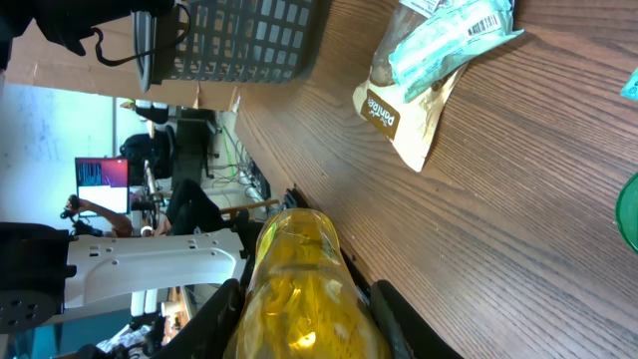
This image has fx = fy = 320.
I'd like the distance from the camera to point (114,128).
363.1 centimetres
Seen from the camera, which is farther off, point (201,85) or point (609,78)?
point (201,85)
Which is the more faraway one, point (440,306) or point (221,145)?
point (221,145)
Quick one: depth of point (348,241)?
51.2 centimetres
Measure how far point (609,78) and point (440,306) are from each other.
27.0 centimetres
What distance separates point (156,131) from the camera?
349.9 centimetres
Kindly provide the distance between point (156,131) and point (201,85).
302.3 centimetres
